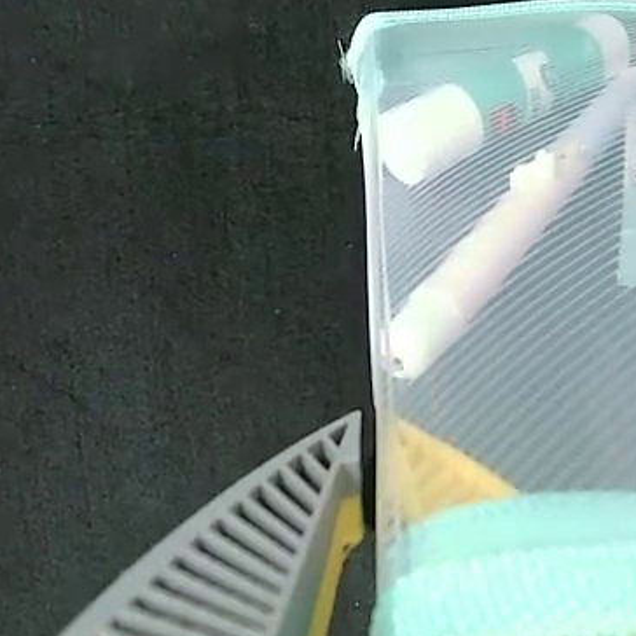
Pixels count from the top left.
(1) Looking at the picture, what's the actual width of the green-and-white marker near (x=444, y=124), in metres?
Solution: roughly 0.021 m
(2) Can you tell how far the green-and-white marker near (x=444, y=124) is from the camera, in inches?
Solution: roughly 9.3 in
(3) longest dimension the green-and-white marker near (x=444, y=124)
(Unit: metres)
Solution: roughly 0.083 m
